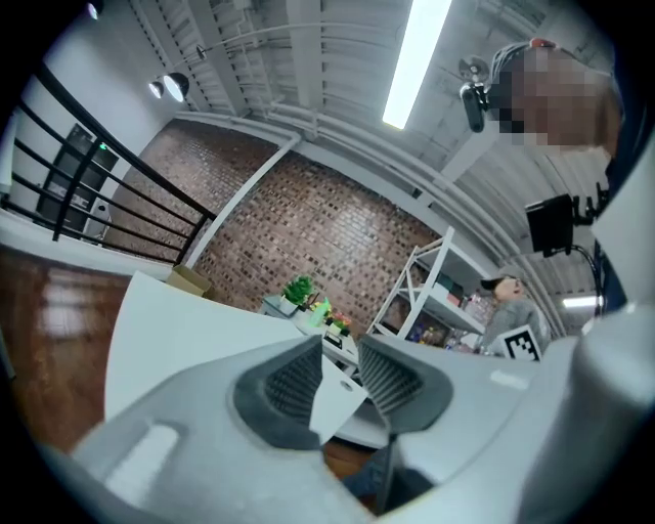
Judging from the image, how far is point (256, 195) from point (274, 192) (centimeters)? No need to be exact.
Approx. 24 cm.
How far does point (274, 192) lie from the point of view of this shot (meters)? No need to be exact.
Approx. 1.73 m.
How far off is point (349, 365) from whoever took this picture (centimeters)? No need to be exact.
Approx. 89 cm.
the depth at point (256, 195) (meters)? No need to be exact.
Approx. 1.71 m.
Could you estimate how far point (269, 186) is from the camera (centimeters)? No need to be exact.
Approx. 174 cm.
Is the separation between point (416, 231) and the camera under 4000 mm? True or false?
True.
